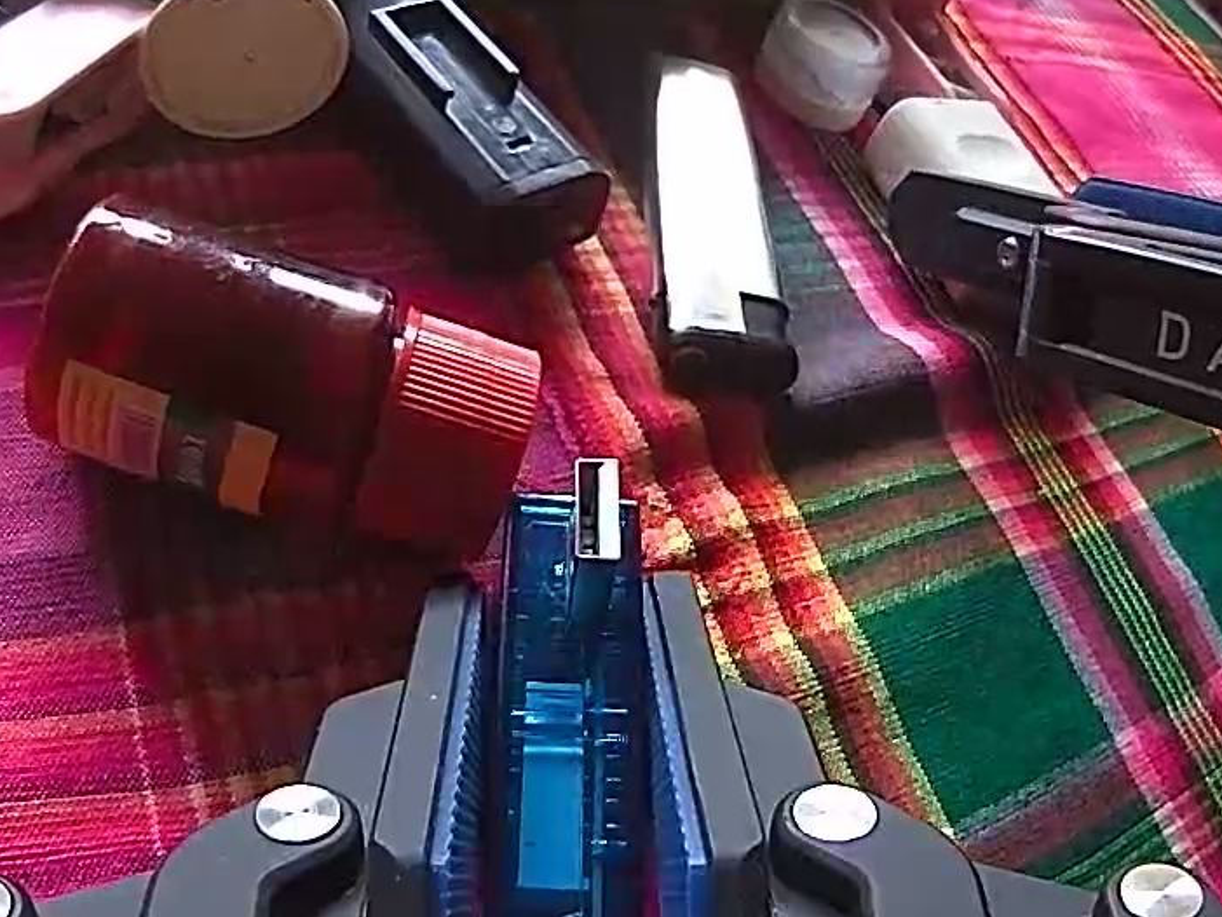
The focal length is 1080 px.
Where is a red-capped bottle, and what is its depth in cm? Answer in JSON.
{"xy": [265, 384], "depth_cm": 11.4}
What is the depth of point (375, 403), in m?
0.117
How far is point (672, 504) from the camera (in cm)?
15.1
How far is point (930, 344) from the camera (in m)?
0.185
